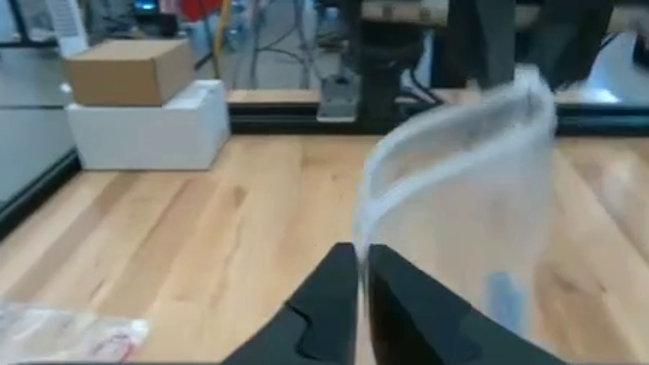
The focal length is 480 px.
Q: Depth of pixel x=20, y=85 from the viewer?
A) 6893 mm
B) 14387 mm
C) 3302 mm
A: C
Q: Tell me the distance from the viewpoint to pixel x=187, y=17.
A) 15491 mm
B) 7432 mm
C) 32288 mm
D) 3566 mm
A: D
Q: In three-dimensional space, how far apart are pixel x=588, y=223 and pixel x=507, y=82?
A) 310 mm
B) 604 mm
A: A
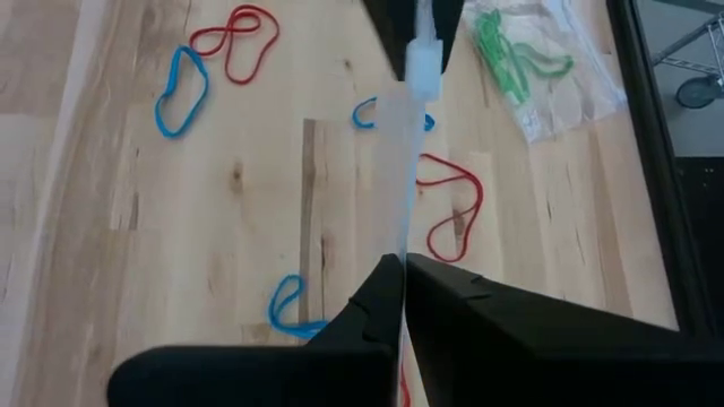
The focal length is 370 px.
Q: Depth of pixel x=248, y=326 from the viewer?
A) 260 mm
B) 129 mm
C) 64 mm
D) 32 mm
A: A
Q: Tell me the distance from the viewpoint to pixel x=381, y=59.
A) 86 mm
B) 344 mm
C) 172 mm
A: B
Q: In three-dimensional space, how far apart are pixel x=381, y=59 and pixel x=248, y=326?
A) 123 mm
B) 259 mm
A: B
